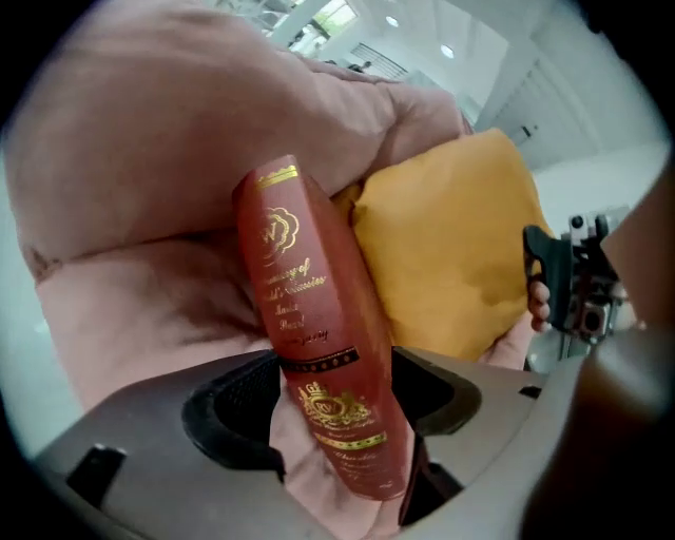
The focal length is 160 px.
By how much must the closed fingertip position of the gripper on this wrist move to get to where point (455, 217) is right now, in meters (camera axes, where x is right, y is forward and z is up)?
(0.151, 0.071, 0.127)

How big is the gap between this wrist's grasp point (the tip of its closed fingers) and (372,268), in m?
0.121

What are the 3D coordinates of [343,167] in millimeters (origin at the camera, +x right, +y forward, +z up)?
(7, 173, 127)

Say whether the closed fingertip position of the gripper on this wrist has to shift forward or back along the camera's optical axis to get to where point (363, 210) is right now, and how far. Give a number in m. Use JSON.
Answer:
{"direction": "forward", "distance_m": 0.091}

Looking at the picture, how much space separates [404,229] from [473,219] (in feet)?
0.350

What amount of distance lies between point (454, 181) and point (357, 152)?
0.142m

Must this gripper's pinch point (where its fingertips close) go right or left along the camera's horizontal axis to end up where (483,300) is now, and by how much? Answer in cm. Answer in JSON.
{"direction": "right", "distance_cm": 20.3}

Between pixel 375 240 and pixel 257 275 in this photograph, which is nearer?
pixel 257 275

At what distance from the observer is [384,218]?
196 millimetres

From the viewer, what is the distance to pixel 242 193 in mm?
89

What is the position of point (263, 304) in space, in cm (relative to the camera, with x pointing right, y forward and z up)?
(-4.1, 8.3, -1.8)

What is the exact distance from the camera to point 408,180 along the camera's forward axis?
0.621ft

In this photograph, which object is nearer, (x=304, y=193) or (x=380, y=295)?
(x=304, y=193)

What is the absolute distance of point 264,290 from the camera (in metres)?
0.082

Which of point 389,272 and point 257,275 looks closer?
point 257,275

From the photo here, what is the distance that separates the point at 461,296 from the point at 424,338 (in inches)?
3.02

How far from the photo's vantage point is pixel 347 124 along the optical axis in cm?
12.7

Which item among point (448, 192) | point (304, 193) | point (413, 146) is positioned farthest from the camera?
point (413, 146)

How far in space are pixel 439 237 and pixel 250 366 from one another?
23.0 centimetres

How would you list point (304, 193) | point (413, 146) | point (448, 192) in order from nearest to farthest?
1. point (304, 193)
2. point (448, 192)
3. point (413, 146)

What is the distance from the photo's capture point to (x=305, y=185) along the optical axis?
0.085 meters

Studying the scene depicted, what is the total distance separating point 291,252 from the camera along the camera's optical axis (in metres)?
0.076

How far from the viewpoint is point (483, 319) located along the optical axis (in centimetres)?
17.8

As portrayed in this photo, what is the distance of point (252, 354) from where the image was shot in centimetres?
6.5

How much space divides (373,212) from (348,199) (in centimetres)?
4.0

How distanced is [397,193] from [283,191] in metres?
0.170

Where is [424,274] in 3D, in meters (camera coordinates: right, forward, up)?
(0.114, 0.193, -0.004)
